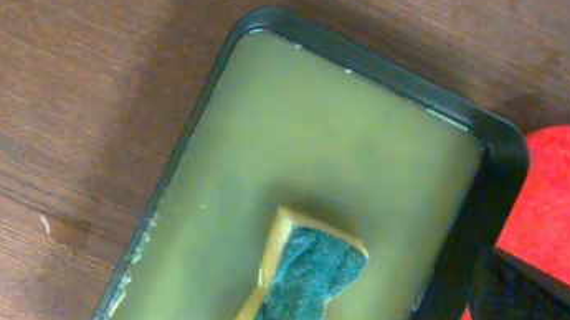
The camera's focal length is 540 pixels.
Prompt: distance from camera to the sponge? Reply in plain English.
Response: 30.3 centimeters, roughly.

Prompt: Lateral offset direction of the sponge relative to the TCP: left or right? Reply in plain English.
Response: Right, I think.

